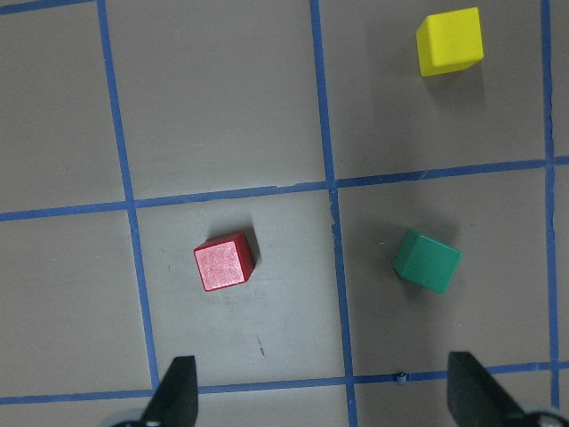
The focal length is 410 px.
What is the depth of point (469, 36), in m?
0.399
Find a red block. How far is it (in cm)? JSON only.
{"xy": [226, 264], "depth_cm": 44.2}
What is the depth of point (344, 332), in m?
0.494
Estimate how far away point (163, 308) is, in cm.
50.5
